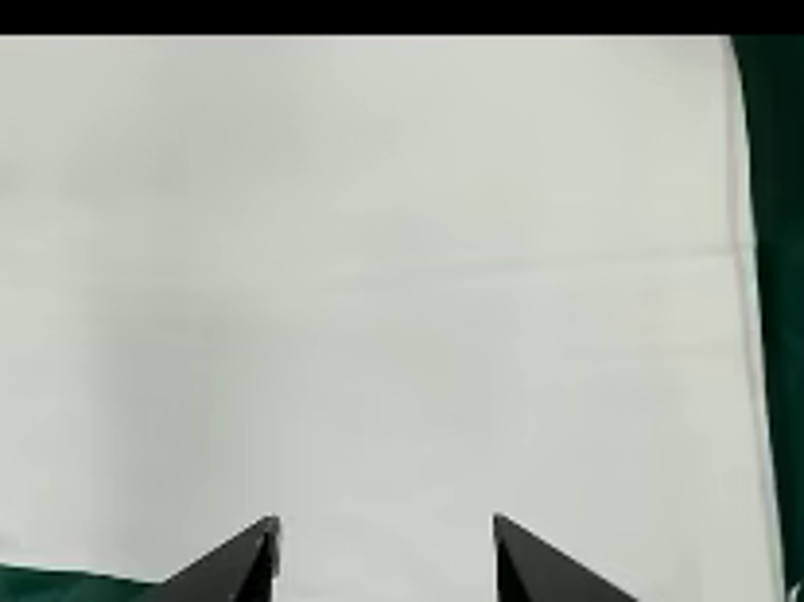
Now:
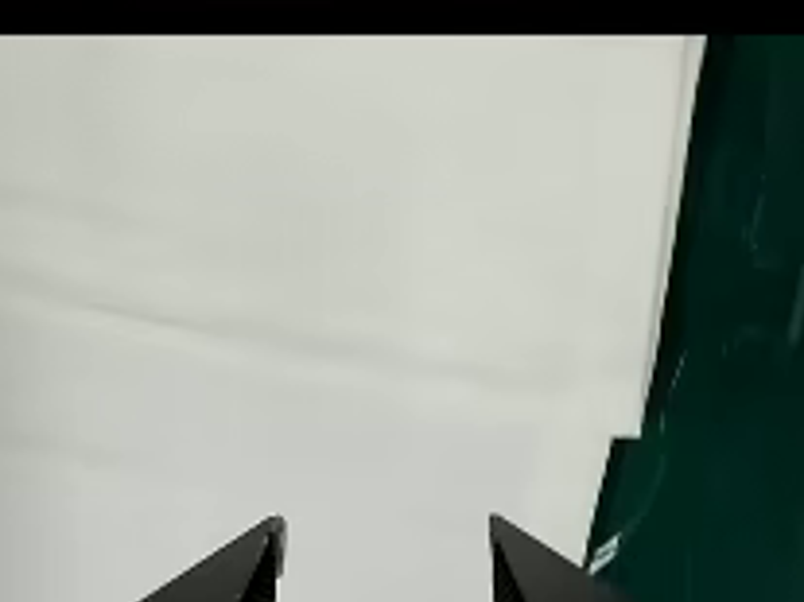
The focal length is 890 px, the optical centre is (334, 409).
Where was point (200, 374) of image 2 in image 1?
[371, 325]
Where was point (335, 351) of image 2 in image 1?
[510, 305]
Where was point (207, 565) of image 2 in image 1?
on the gripper
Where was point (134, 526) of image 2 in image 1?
[294, 474]
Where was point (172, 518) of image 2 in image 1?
[333, 468]
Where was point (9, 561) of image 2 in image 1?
[176, 501]
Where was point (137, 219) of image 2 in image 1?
[323, 168]
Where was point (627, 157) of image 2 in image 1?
out of view
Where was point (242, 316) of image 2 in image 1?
[418, 267]
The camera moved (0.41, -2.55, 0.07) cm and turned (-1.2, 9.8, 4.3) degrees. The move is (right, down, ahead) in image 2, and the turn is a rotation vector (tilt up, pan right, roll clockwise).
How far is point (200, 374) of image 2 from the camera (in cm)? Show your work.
Match in image 1: (371, 325)
Lens distortion: small
Corrected for the turn = (371, 325) rotated by (1.2, -9.8, -4.3) degrees = (211, 309)
Shift in y = 309 - 374 = -65 px
Pixels from centre = 309 - 409 = -100 px
Depth = (focal length * move down - pixels from centre * move ahead) / shift = (890 * (-2.55) - (-100) * 0.07) / (-65) = (-2269.5 - (-7)) / (-65) = -2262.5 / (-65) = 34.8 cm
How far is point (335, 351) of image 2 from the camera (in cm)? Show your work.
Match in image 1: (510, 305)
Lens distortion: small
Corrected for the turn = (510, 305) rotated by (1.2, -9.8, -4.3) degrees = (347, 281)
Shift in y = 281 - 351 = -70 px
Pixels from centre = 281 - 409 = -128 px
Depth = (focal length * move down - pixels from centre * move ahead) / shift = (890 * (-2.55) - (-128) * 0.07) / (-70) = (-2269.5 - (-8.96)) / (-70) = -2260.54 / (-70) = 32.3 cm
